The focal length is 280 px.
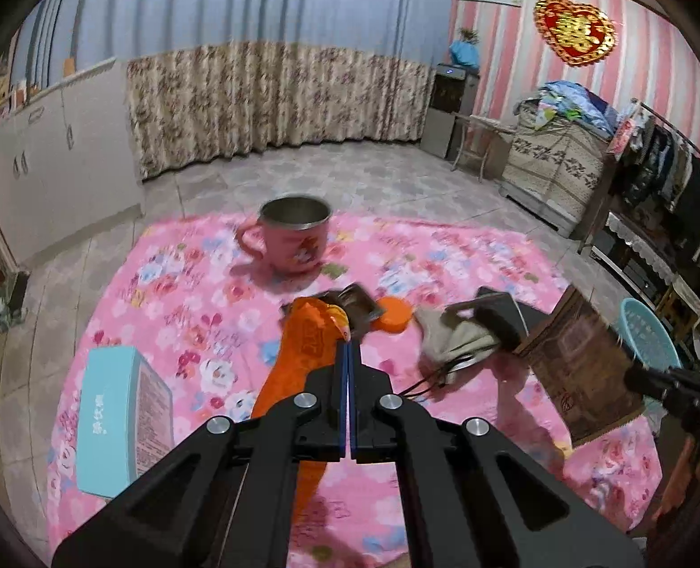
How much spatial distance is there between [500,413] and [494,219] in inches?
67.91

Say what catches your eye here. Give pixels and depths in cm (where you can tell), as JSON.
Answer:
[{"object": "pink mug", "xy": [289, 238], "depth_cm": 26.6}, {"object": "white cabinet", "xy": [64, 169]}, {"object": "pink floral cloth", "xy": [182, 316], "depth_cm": 24.6}, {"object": "teal box", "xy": [119, 415]}, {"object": "beige pouch", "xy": [454, 338], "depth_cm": 23.1}, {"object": "orange lid", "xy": [394, 316], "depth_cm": 26.9}]

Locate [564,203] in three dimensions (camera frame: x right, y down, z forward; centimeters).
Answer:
(162.2, -59.9, 156.0)

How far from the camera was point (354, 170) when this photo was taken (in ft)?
6.14

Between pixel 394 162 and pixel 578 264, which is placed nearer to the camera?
pixel 578 264

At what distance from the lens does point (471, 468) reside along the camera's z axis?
0.175 feet

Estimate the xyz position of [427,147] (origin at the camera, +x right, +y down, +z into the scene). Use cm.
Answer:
(83.1, -145.0, 262.4)

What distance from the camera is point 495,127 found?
185.6 centimetres

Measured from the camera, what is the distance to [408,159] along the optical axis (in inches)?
90.42

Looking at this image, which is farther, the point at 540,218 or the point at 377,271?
the point at 540,218

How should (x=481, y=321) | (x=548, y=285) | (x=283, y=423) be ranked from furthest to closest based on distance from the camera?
(x=548, y=285)
(x=481, y=321)
(x=283, y=423)

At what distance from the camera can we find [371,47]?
1.79 m

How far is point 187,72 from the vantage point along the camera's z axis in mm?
1212

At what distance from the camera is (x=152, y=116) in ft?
4.11

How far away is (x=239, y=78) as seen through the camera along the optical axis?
1.47 metres

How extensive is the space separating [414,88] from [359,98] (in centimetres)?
66.5

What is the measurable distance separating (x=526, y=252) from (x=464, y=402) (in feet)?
1.09

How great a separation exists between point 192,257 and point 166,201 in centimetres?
143.7
